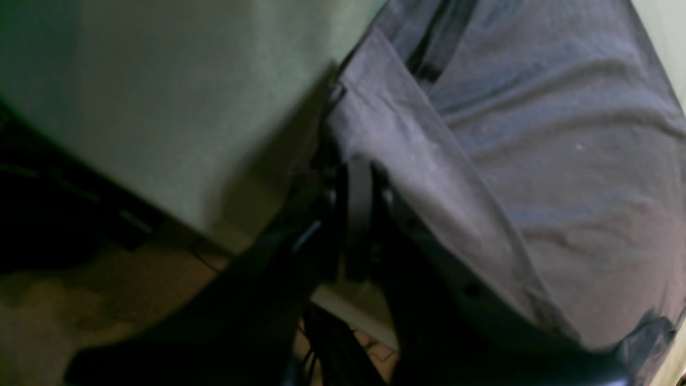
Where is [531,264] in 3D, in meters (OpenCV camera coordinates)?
(0.162, 0.060, 0.256)

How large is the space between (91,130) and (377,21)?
0.554ft

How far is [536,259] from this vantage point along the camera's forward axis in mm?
258

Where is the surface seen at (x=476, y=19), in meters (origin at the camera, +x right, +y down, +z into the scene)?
(0.090, -0.124, 0.203)

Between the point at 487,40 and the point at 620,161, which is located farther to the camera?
the point at 620,161

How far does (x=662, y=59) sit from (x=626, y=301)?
0.893 feet

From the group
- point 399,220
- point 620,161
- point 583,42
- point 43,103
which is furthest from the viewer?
point 620,161

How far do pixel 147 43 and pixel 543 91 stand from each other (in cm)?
26.9

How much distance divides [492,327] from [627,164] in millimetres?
367

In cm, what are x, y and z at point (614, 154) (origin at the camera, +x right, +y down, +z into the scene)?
(26.8, -4.2, 29.0)

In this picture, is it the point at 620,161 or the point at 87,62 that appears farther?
the point at 620,161

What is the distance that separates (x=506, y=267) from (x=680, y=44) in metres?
0.308

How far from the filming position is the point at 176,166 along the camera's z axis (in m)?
0.157

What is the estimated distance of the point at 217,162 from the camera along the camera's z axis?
6.44 inches

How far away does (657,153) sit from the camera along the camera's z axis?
0.313 metres

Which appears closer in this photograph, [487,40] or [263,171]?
[263,171]

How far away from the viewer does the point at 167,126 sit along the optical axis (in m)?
0.152

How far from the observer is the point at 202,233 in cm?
16.7

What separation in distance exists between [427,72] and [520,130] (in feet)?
0.314

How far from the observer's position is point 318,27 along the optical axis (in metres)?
0.171

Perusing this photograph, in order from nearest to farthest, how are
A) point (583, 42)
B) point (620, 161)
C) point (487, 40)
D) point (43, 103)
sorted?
point (43, 103) < point (487, 40) < point (583, 42) < point (620, 161)

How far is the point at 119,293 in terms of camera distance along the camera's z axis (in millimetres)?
826

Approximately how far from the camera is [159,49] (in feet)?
0.479
